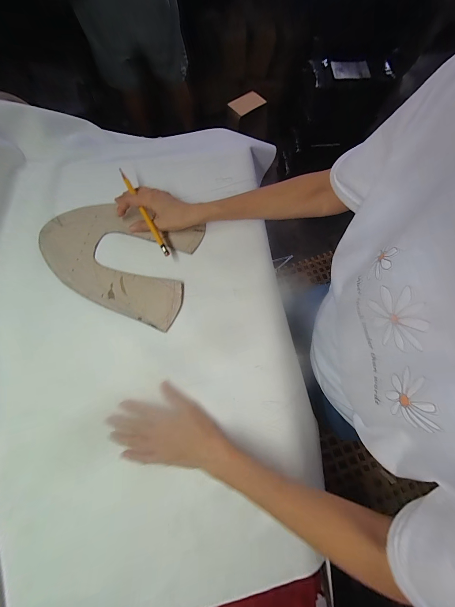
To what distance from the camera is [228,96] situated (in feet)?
5.075

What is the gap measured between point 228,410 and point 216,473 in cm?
7.8

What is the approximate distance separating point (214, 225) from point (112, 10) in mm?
930

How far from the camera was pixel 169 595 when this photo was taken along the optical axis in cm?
31.8

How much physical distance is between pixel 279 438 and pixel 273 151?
0.581 m

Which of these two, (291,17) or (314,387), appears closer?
(314,387)

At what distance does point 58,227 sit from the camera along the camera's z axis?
0.444m

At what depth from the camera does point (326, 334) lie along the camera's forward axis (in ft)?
1.423

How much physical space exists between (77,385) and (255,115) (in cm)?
132.6

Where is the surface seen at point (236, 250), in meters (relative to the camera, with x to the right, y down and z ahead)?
(0.015, -0.091, 0.421)

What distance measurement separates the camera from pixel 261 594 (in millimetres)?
319

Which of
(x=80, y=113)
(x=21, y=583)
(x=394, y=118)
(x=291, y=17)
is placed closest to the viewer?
(x=394, y=118)

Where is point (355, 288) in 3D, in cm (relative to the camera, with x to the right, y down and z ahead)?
(15.7, -1.8, 29.7)

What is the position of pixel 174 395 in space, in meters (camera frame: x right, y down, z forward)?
(-0.080, 0.137, 0.363)

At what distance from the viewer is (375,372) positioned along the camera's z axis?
0.264 m

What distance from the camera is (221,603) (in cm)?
31.8

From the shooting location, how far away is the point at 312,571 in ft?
1.065

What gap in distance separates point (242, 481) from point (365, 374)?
20.4 centimetres

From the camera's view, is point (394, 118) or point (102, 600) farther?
point (102, 600)

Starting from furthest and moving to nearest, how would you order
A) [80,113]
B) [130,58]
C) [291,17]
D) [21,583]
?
[80,113]
[291,17]
[130,58]
[21,583]

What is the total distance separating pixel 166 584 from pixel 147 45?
1489 millimetres

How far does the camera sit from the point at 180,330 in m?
0.396

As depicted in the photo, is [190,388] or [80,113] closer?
[190,388]
